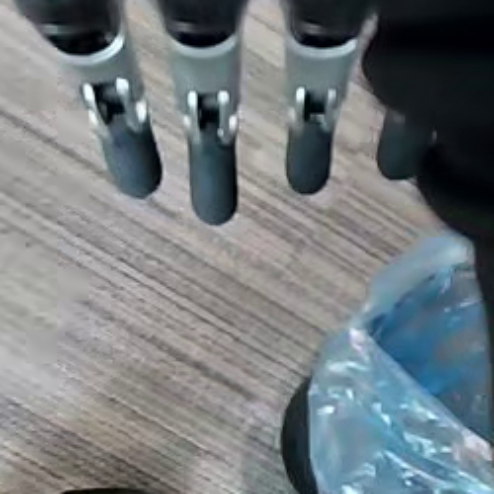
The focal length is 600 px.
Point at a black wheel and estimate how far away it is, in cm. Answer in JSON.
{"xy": [131, 151], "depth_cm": 15.0}
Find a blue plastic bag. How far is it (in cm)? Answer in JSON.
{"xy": [398, 394], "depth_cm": 31.9}
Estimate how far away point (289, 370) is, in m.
0.635
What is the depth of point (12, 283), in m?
0.580
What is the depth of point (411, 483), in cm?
30.7
